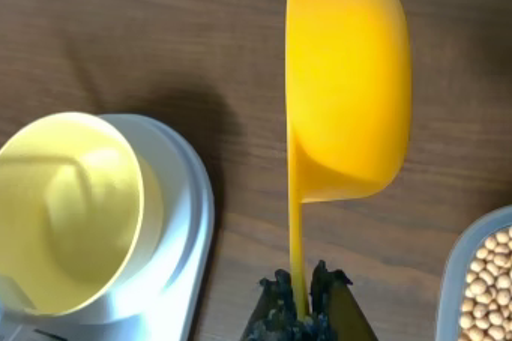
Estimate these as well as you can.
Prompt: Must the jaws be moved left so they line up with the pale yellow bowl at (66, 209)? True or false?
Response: true

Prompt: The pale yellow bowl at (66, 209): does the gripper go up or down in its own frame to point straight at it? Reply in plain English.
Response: For pointing at the pale yellow bowl at (66, 209), the required vertical shift in the end effector's frame is down.

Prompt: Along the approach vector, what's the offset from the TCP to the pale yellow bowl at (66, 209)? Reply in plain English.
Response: The forward distance from the fingertips along the gripper's axis to the pale yellow bowl at (66, 209) is 21.1 cm.

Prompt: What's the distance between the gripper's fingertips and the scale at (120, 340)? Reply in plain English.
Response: The gap between the jaw tips and the scale at (120, 340) is about 26.5 cm.

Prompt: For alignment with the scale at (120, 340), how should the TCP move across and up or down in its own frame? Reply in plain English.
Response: In the tool frame, pointing the fingers straight at the scale at (120, 340) calls for a shift of 11.2 cm to the left and 17.7 cm down.

